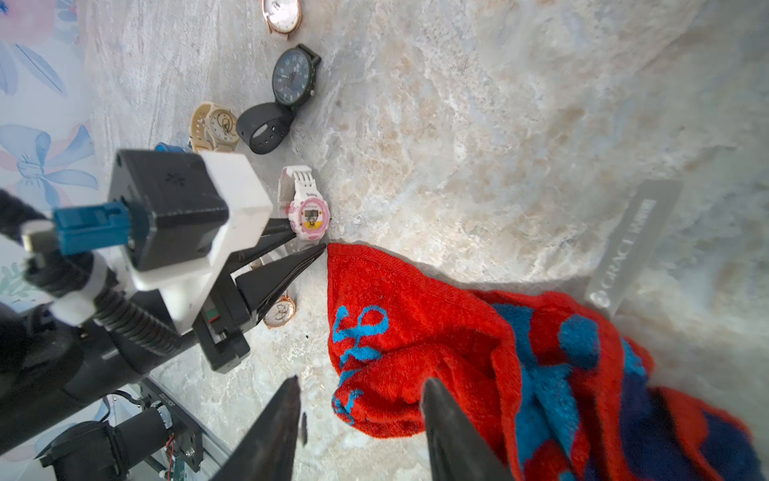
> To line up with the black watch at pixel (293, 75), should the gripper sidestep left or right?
Left.
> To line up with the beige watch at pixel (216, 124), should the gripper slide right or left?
Left.
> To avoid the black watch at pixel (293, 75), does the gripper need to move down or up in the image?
Down.
